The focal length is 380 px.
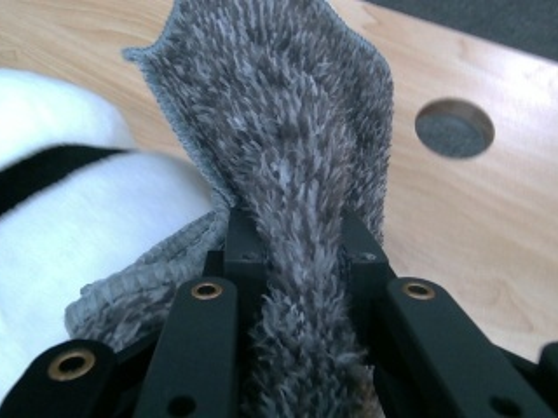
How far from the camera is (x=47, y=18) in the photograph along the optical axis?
333mm

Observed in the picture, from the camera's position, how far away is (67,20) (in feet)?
1.085

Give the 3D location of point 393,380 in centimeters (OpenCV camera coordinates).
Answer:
(2.1, 3.1, 6.9)

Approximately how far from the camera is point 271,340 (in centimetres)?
7.4

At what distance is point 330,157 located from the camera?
8.8 centimetres

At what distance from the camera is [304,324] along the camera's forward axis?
74 mm

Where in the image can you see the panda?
(2, 242)

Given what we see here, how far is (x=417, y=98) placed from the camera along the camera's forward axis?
27.0 cm

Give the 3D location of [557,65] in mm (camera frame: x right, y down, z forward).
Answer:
(195, -101, 274)

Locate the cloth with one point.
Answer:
[292, 157]

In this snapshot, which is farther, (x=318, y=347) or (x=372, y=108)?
(x=372, y=108)

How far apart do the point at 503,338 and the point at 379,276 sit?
16.6cm

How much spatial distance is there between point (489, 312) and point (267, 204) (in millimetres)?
178

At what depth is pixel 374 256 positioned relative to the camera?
0.079 m

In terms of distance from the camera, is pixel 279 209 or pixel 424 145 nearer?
pixel 279 209

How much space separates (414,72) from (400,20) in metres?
0.055

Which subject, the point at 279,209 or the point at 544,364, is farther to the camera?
the point at 279,209

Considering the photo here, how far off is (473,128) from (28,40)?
1.216ft

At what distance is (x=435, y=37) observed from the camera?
0.293 metres
